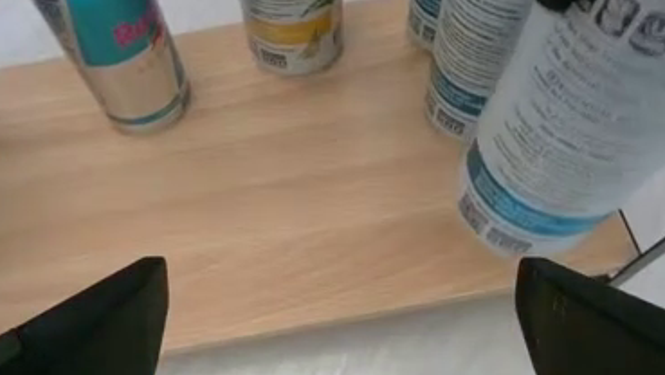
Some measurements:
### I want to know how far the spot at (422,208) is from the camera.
Around 0.31 meters.

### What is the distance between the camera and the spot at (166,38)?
Close to 0.29 meters.

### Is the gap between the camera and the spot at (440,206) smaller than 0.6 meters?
Yes

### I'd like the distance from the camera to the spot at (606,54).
That's 0.14 meters.

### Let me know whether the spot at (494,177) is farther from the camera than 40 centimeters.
No

